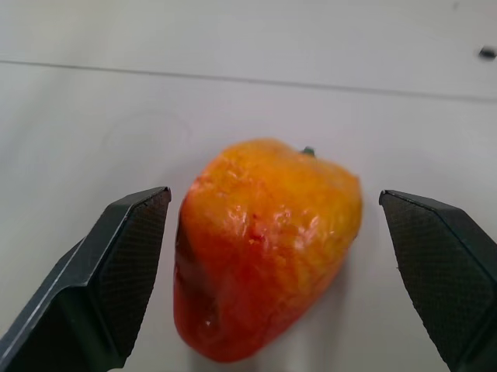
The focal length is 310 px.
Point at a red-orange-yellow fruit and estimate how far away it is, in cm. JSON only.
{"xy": [268, 248], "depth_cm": 7.7}
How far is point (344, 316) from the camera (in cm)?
10.1
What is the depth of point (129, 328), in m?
0.069
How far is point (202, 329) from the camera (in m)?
0.083
